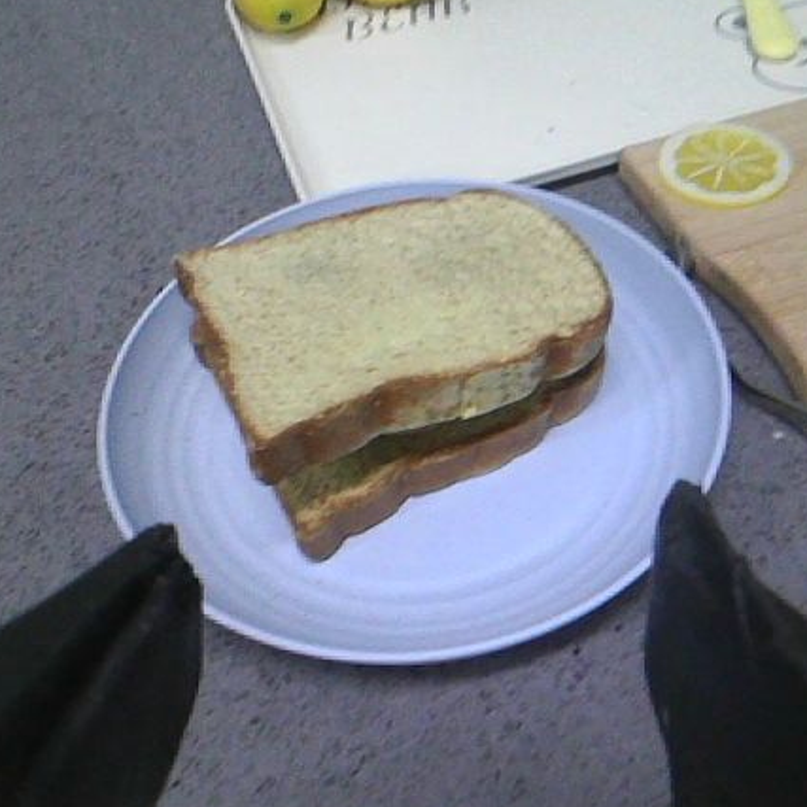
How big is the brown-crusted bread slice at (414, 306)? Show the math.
Physical span ≈ 14.1 cm
Endpoints: (214, 372), (588, 250)
Span in the image = √((588 - 214)² + (372 - 250)²) = 393 px
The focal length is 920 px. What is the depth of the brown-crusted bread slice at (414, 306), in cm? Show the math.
Depth = focal length × physical span / span in the image = 920 × 14.1 / 393 = 33.0 cm
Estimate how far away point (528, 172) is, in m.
0.440
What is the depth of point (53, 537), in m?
0.342
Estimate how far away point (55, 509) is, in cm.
35.1
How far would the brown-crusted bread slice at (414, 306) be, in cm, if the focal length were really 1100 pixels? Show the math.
Depth = focal length × physical span / span in the image = 1100 × 14.1 / 393 = 39.5 cm
